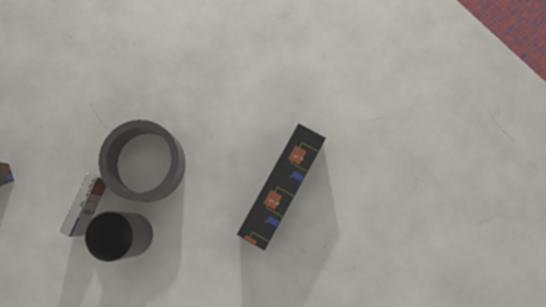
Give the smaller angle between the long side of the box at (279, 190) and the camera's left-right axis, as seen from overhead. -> 61 deg
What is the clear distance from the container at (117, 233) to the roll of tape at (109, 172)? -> 14 mm
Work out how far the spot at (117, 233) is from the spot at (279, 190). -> 206 mm
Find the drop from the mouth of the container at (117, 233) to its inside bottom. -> 87 mm
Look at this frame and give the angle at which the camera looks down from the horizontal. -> 83 deg
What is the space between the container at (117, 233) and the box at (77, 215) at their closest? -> 27 mm
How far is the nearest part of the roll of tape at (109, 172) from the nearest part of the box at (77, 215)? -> 4 mm
